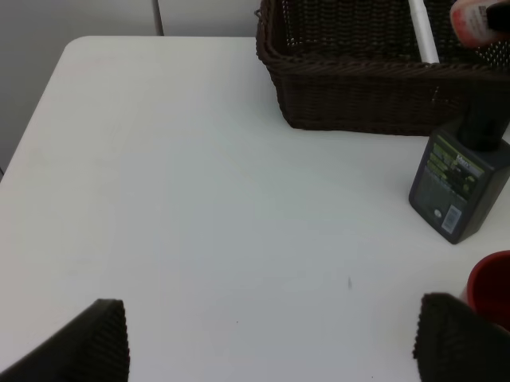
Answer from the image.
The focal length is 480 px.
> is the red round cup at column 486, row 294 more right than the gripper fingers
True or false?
True.
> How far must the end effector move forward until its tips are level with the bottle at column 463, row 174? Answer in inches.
Still 10.7 in.
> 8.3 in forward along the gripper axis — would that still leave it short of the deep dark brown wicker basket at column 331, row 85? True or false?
True.
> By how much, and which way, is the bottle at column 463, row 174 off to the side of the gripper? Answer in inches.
Just about 6.5 in to the right.
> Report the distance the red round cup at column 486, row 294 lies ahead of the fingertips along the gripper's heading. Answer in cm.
21.5 cm from the fingertips.
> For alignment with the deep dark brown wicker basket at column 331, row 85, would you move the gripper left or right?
Easy: right.
